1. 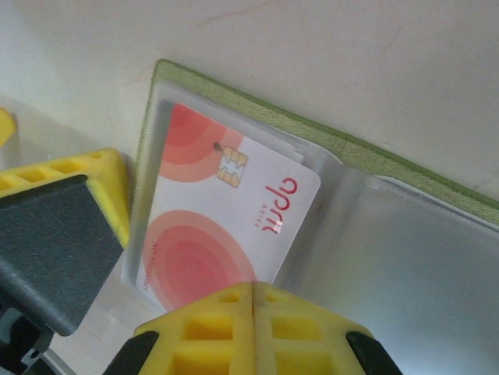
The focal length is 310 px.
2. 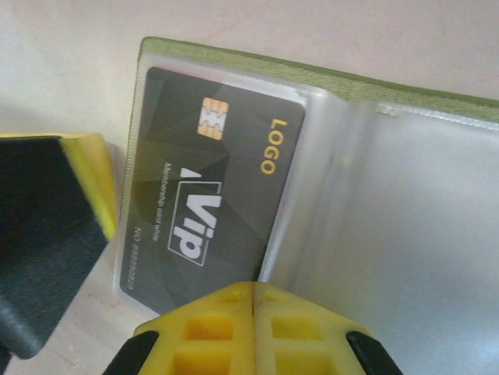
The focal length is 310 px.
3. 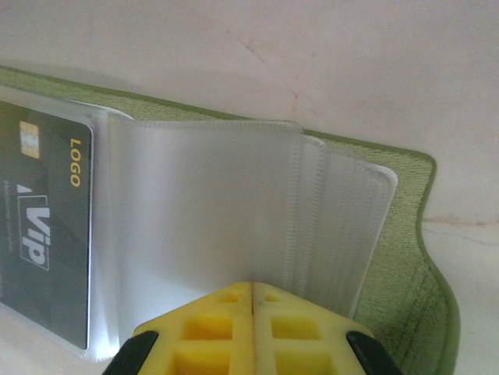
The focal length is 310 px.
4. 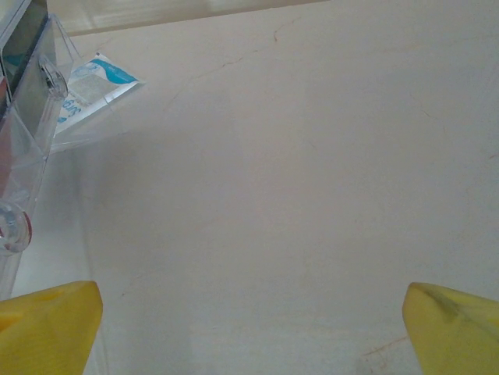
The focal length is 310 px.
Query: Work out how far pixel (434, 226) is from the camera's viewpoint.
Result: The camera is 16.8 cm from pixel (434, 226).
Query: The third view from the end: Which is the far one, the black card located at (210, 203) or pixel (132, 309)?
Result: Pixel (132, 309), I'd say.
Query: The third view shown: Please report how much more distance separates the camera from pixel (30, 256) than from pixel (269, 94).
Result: By about 3.3 cm.
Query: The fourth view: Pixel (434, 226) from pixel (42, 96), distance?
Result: Close to 23.6 cm.
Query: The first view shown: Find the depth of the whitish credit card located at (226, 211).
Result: It's about 10.9 cm away.
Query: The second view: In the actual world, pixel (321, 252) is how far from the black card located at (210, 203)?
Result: Straight line: 3.8 cm.
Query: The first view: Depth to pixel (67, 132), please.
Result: Around 15.6 cm.
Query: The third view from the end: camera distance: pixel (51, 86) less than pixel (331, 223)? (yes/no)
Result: no
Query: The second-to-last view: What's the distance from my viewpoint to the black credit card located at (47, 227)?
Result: I'd say 10.7 cm.
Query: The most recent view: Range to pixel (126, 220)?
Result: Close to 20.2 cm.
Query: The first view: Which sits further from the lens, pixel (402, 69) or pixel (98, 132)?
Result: Pixel (98, 132), I'd say.
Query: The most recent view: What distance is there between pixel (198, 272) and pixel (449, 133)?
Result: Straight line: 19.0 cm.
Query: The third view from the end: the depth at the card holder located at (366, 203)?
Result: It's roughly 8.8 cm from the lens.
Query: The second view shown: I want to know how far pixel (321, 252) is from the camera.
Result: That's 9.6 cm.
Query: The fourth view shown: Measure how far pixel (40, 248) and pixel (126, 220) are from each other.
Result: It's about 5.7 cm.
